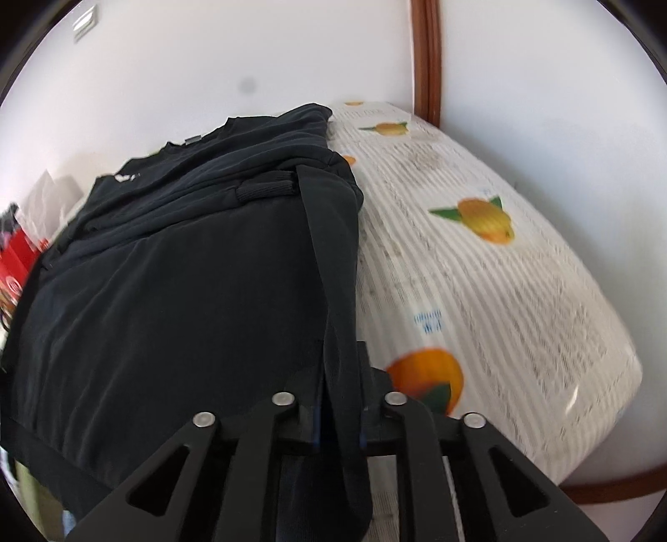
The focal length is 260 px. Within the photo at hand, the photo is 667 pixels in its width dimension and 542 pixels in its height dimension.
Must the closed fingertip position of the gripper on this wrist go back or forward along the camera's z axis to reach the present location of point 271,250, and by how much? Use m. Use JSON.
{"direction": "forward", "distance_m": 0.026}

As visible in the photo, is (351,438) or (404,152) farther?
(404,152)

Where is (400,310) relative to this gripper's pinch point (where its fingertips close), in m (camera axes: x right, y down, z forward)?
(0.036, -0.021, 0.020)

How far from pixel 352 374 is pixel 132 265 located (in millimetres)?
187

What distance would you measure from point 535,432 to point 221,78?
2.382 ft

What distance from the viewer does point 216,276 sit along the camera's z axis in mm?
148

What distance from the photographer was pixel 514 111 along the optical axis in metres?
0.278

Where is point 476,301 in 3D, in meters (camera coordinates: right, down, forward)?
(0.088, 0.011, 0.146)

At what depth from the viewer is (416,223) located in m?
0.199

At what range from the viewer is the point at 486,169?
26.1 centimetres

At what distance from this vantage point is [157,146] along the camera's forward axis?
1.523 ft

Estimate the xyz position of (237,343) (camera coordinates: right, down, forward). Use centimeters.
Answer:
(-5.2, 3.0, 12.2)

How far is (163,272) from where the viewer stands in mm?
151

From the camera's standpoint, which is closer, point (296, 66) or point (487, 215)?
point (487, 215)

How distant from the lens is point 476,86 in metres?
0.333

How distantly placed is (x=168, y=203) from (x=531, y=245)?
13.64 inches

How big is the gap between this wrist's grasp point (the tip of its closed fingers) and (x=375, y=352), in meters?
0.020

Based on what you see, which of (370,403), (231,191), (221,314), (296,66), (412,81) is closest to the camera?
(370,403)

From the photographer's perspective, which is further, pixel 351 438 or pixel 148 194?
pixel 148 194

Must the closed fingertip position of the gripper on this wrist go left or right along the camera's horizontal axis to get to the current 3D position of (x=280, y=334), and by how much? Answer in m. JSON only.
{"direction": "left", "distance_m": 0.030}

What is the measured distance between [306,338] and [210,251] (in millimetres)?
95

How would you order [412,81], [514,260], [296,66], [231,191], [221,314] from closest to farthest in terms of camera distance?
[221,314], [514,260], [231,191], [296,66], [412,81]

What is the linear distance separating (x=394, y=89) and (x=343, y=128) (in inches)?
11.65

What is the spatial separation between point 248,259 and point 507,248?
19.5cm

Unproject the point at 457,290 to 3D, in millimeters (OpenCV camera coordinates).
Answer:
(77, 4, 154)

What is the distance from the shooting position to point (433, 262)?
172 mm

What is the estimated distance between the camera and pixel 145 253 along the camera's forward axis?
6.40 inches
